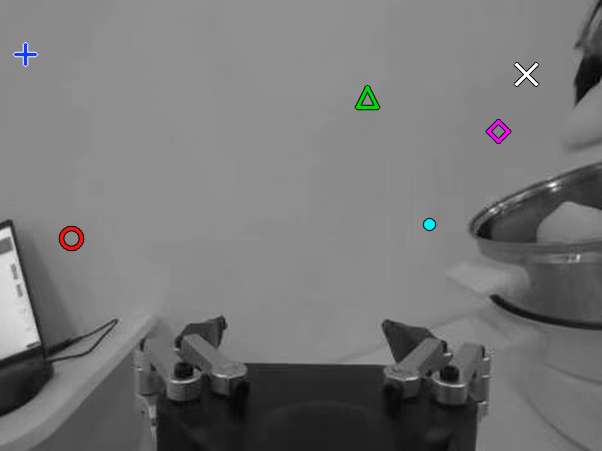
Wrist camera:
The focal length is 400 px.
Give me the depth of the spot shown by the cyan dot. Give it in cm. Roughly 70.1 centimeters
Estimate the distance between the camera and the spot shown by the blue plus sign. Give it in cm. Roughly 67.3 centimeters
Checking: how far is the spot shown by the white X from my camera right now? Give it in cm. Roughly 67.1 centimeters
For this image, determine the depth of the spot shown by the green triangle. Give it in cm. Roughly 67.6 centimeters
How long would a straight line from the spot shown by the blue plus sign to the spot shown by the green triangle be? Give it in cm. Roughly 58.8 centimeters
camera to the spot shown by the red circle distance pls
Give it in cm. Roughly 71.4 centimeters
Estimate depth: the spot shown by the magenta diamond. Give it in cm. Roughly 68.2 centimeters
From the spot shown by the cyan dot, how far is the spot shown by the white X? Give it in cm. Roughly 29.2 centimeters
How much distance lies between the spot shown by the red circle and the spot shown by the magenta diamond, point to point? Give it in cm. Roughly 76.7 centimeters
